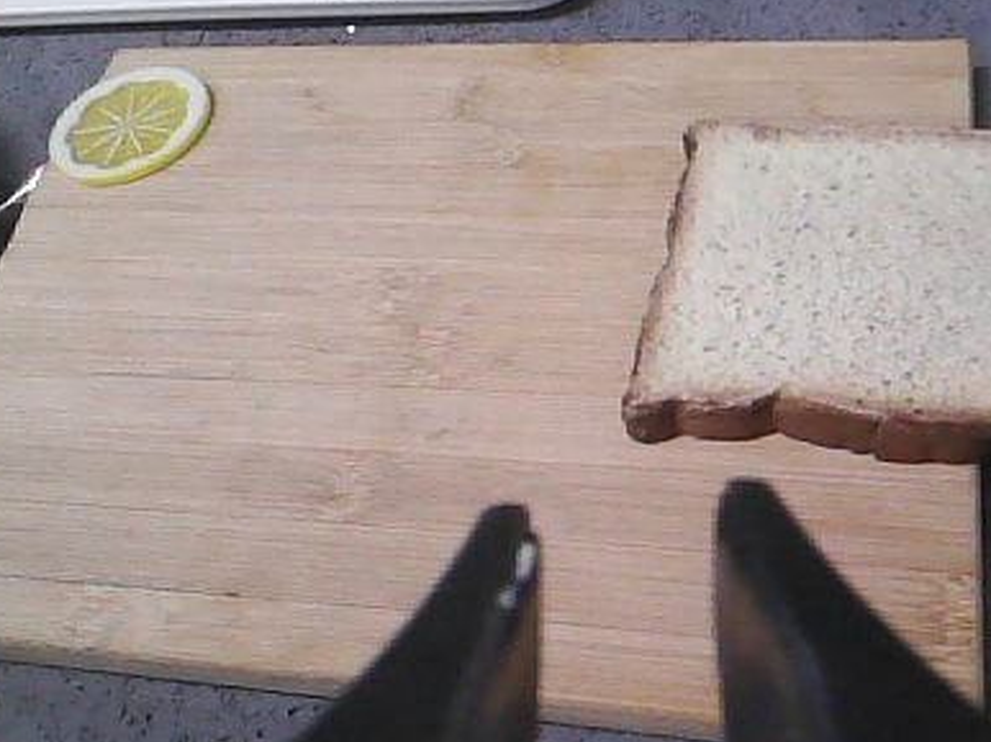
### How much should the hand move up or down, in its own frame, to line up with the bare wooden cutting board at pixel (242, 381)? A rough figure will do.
Down: 10 centimeters.

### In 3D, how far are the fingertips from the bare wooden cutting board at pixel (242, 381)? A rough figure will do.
Roughly 29 centimeters.

